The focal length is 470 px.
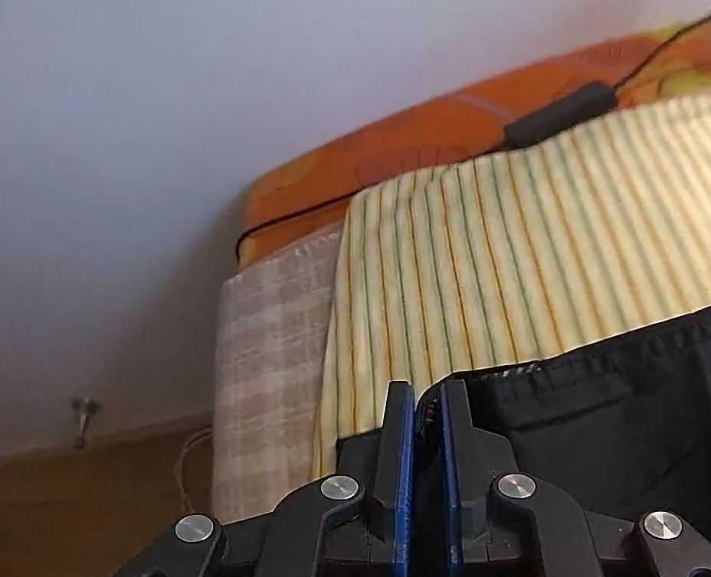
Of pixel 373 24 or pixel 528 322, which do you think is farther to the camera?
pixel 373 24

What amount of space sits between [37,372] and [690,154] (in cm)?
75.6

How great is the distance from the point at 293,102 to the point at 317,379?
18.3 cm

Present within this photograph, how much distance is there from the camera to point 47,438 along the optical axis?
78.1cm

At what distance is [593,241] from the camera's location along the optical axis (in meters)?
0.212

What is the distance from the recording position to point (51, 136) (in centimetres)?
28.6

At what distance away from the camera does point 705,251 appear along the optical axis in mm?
180

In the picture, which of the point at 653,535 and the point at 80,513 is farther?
the point at 80,513

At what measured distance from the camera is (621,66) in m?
0.266

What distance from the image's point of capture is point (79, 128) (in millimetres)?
288

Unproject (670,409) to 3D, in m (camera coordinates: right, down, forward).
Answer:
(0.125, 0.051, 0.155)

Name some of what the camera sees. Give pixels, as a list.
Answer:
- orange sheet [435,124]

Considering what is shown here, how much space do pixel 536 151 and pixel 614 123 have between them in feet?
0.178

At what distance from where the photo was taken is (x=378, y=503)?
0.077m

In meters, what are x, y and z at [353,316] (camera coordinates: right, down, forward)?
(-0.001, 0.015, 0.254)

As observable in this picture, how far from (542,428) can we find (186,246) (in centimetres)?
33.4

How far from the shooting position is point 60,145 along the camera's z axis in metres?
0.294
